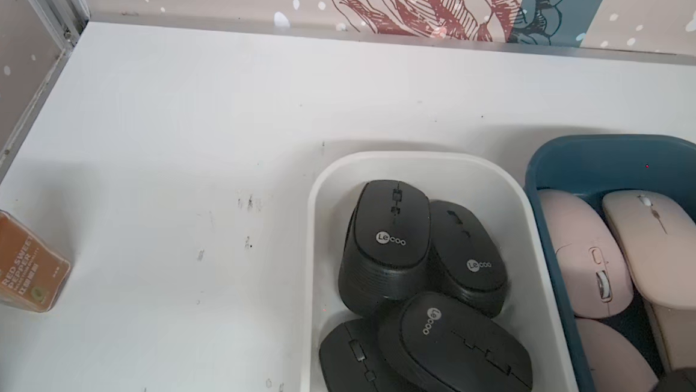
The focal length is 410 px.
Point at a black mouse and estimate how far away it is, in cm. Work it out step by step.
Location: (388, 231)
Endpoints: (381, 307), (387, 180)
Size in pixels = sqrt((387 - 381)^2 + (307 - 180)^2) = 127 px
True size: about 9.2 cm
Distance from the camera = focal length * true size / size in pixels = 410 * 9.2 / 127 = 29.7 cm
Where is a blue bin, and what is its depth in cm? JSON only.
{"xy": [621, 158], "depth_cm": 33.7}
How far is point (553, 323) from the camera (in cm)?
25.2
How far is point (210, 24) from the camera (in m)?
0.505
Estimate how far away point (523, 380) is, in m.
0.250
